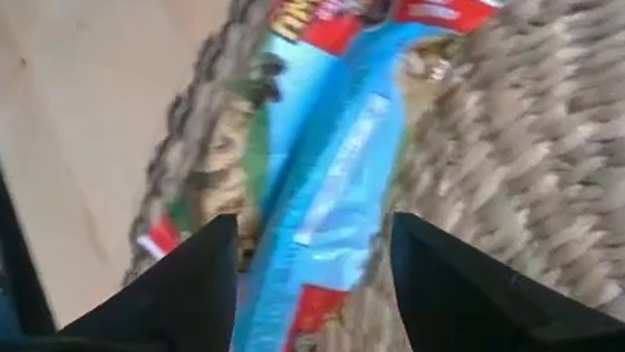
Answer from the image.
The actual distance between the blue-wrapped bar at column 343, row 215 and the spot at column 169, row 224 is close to seven centimetres.
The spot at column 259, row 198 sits fifteen centimetres from the camera.
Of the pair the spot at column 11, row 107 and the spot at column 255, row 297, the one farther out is the spot at column 11, row 107.
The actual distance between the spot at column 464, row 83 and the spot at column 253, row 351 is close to ten centimetres.
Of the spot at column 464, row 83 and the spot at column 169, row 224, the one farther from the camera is the spot at column 169, row 224.
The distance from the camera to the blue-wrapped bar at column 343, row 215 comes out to fourteen centimetres.
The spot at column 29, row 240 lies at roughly twenty-six centimetres from the camera.
